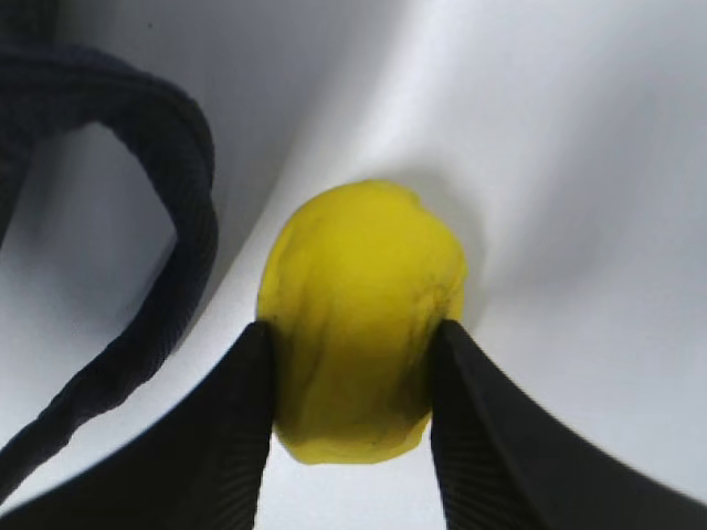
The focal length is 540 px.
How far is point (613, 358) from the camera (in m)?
0.15
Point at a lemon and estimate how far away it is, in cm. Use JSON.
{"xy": [358, 332], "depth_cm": 10.7}
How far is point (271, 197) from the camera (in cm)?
15.8
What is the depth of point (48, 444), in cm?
14.3
